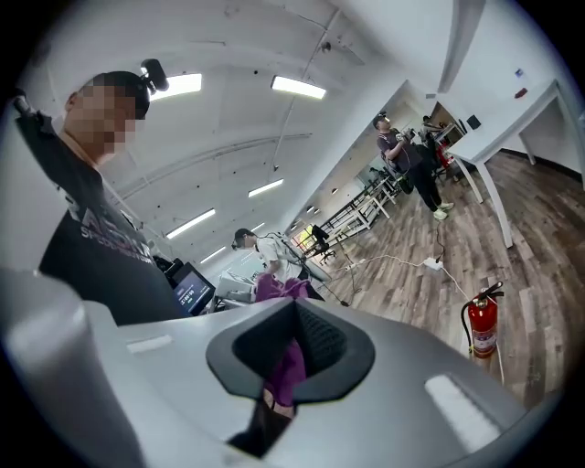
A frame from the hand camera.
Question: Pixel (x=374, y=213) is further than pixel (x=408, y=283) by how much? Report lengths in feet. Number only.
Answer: 10.7

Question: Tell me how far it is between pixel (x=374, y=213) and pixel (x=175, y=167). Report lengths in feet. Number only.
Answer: 18.0

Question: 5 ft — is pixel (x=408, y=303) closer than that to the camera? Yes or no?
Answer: Yes.

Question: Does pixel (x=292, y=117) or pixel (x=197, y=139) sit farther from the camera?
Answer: pixel (x=292, y=117)

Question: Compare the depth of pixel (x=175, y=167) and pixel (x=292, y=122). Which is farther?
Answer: pixel (x=292, y=122)

